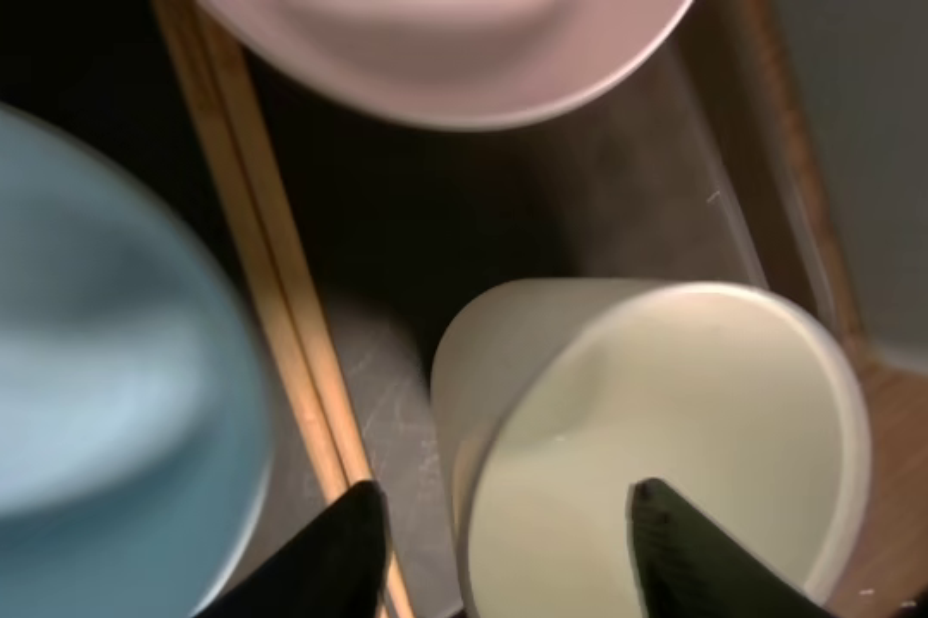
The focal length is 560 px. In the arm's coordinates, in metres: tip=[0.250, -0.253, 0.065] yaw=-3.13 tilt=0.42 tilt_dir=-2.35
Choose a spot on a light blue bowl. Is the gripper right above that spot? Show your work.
Light blue bowl: at (69, 327)
Going straight down, the gripper lands at: (429, 393)
Error right in the picture ≈ -0.086 m
Error up in the picture ≈ 0.022 m
Picture right, in the arm's axes = (cos(yaw), sin(yaw)) = (cos(-3.13), sin(-3.13)) = (-1.000, -0.012)
Picture up, in the arm's axes = (-sin(yaw), cos(yaw)) = (0.012, -1.000)
Move = error right × picture right + error up × picture up = -0.086 × (-1.000, -0.012) + 0.022 × (0.012, -1.000) = (0.086, -0.021) m
New position = tip + move = (0.250, -0.253) + (0.086, -0.021) = (0.336, -0.274) m
Distance to move = √(0.086² + (-0.021)²) = 0.089 m
Lined up (within 0.02 m)? 0.089 ≥ 0.02, so no
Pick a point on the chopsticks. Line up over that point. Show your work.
Chopsticks: at (278, 293)
Going straight down, the gripper lands at: (429, 393)
Error right in the picture ≈ -0.039 m
Error up in the picture ≈ 0.029 m
Picture right, in the arm's axes = (cos(yaw), sin(yaw)) = (cos(-3.13), sin(-3.13)) = (-1.000, -0.012)
Picture up, in the arm's axes = (-sin(yaw), cos(yaw)) = (0.012, -1.000)
Move = error right × picture right + error up × picture up = -0.039 × (-1.000, -0.012) + 0.029 × (0.012, -1.000) = (0.039, -0.029) m
New position = tip + move = (0.250, -0.253) + (0.039, -0.029) = (0.289, -0.282) m
Distance to move = √(0.039² + (-0.029)²) = 0.049 m
Lined up before the move (within 0.02 m)? 0.049 ≥ 0.02, so no
